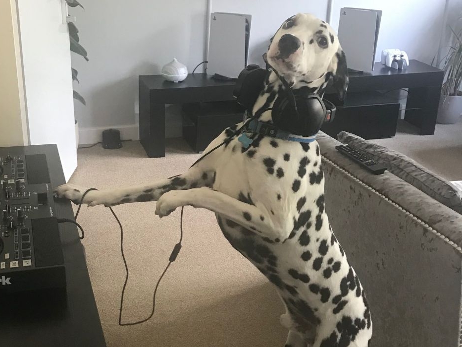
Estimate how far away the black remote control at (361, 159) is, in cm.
190.5
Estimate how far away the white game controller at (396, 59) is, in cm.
430.5
